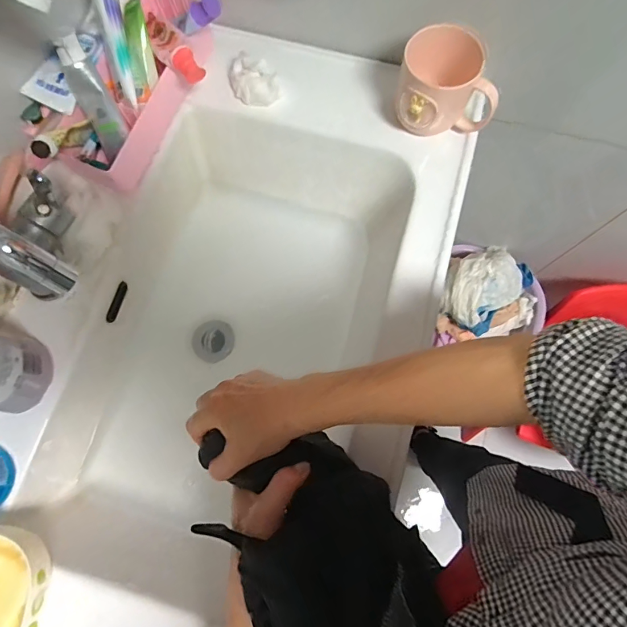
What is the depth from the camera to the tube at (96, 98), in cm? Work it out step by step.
Edges: (62, 37), (120, 149)
True span parallel to the image plane ≈ 13.8 cm
Span in the image = √((120 − 62)² + (149 − 37)²) = 126 px
Focal length ≈ 420 px
Distance from the camera = focal length × true span ÷ span in the image = 420 × 13.8 ÷ 126 = 46.0 cm
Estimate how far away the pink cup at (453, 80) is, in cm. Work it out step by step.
Edges: (441, 23), (441, 133)
True span parallel to the image plane ≈ 12.3 cm
Span in the image = 133 − 23 = 110 px
Distance from the camera = focal length × true span ÷ span in the image = 420 × 12.3 ÷ 110 = 47.0 cm
